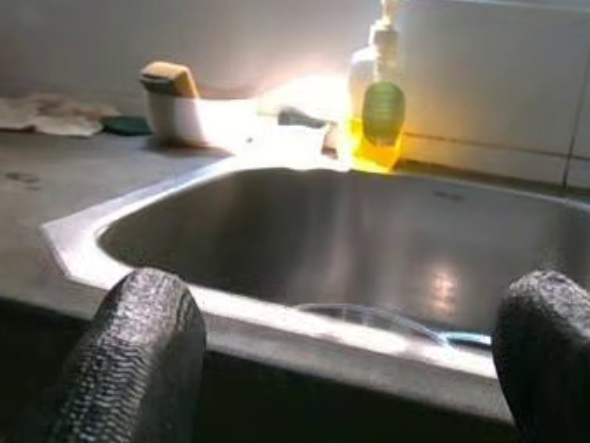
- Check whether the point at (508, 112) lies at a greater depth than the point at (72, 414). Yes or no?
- yes
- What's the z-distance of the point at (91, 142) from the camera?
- 80.0 centimetres
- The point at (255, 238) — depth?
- 74.0 centimetres
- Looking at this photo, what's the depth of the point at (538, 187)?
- 79.2 centimetres
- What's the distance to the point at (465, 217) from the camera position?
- 77.7 centimetres
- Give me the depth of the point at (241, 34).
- 89.1 centimetres
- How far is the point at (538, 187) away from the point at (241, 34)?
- 40.3 centimetres
